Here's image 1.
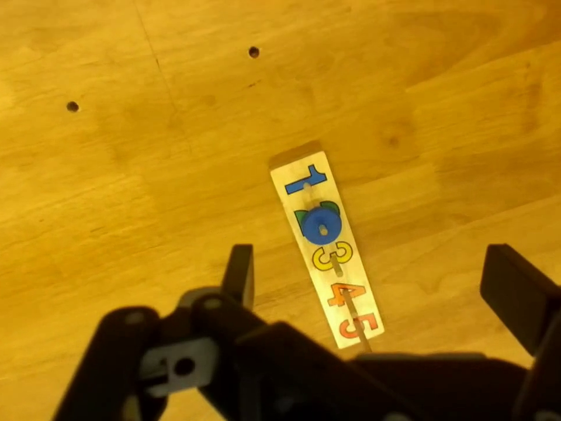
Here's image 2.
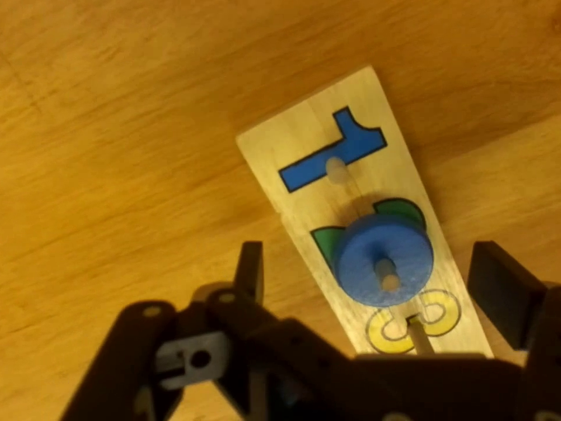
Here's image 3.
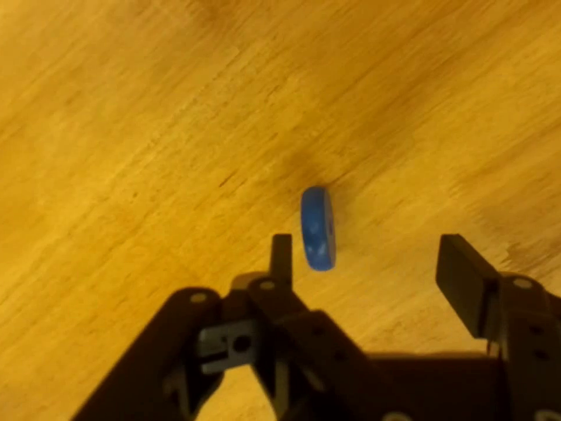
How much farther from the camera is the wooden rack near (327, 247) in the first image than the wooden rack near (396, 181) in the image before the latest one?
0.262 m.
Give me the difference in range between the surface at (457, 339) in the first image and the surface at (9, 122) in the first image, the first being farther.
About 0.115 m.
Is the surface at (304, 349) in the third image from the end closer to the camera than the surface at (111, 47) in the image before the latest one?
Yes.
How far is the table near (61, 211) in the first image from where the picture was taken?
About 0.399 m.
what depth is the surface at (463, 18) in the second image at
About 0.149 m.
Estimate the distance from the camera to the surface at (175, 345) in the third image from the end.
About 0.109 m.
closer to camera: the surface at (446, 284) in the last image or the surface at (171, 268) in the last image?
The surface at (446, 284) in the last image.
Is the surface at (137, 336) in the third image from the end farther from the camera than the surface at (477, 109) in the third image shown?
No.
